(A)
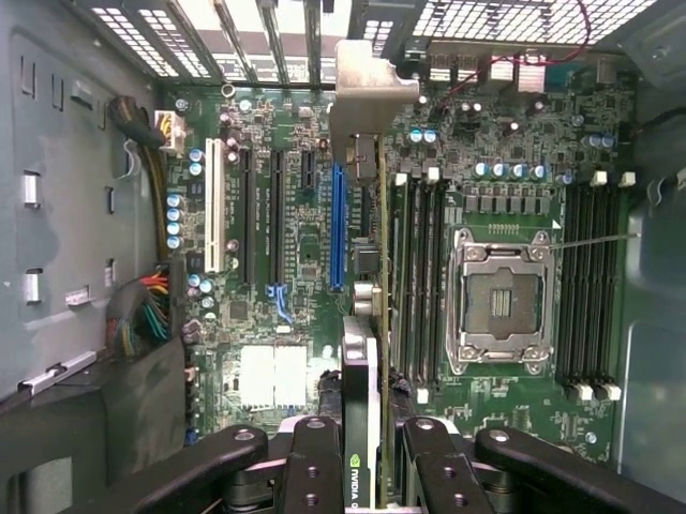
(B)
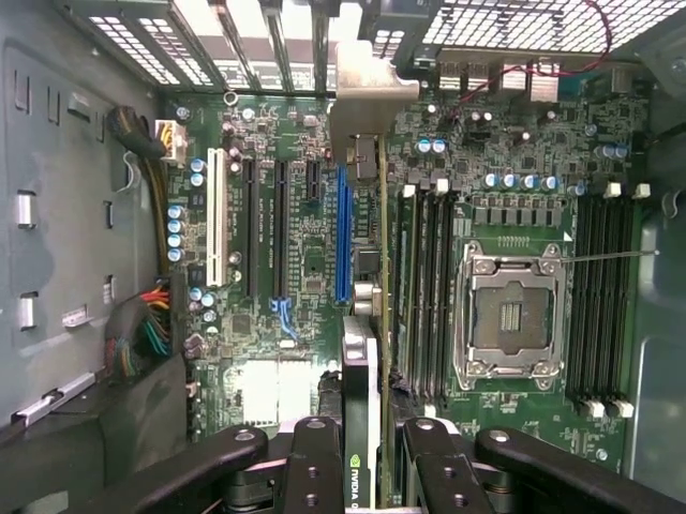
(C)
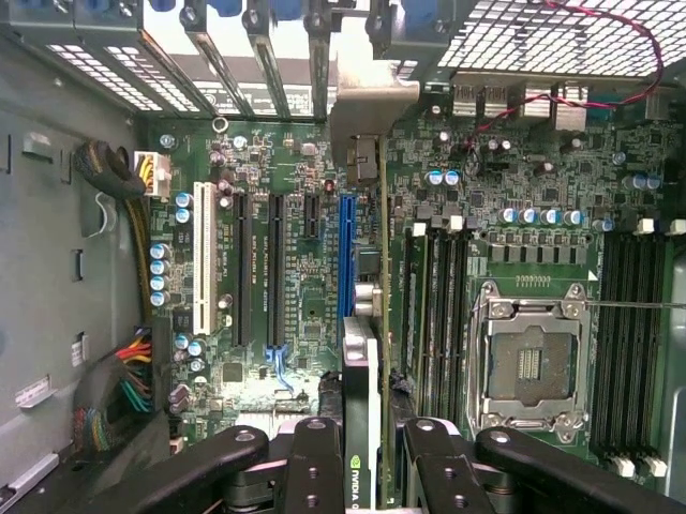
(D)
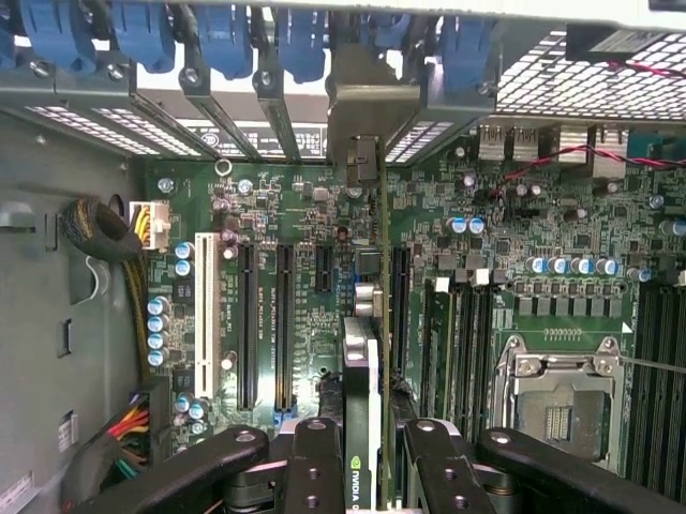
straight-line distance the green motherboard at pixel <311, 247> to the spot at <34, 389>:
0.13m
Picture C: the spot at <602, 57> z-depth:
0.19m
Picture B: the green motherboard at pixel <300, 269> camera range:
0.28m
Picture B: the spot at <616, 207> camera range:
0.28m
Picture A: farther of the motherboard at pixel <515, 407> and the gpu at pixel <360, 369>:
The motherboard
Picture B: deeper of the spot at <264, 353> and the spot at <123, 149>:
The spot at <264, 353>
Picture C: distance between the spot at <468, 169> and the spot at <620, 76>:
0.09m
